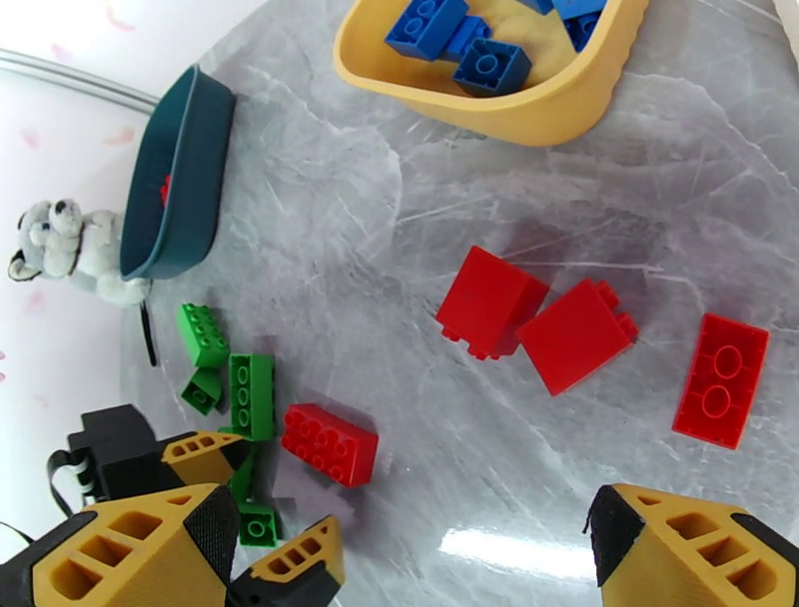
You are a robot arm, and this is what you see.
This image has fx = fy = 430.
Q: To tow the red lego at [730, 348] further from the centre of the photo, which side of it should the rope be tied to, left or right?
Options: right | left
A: right
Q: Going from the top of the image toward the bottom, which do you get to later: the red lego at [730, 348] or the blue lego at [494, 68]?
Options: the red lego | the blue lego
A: the red lego
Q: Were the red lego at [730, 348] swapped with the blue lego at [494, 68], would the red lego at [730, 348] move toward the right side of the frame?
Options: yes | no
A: no
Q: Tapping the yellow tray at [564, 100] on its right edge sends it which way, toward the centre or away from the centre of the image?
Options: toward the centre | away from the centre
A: toward the centre
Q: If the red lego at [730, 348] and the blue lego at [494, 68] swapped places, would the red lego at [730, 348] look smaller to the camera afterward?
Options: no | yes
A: yes
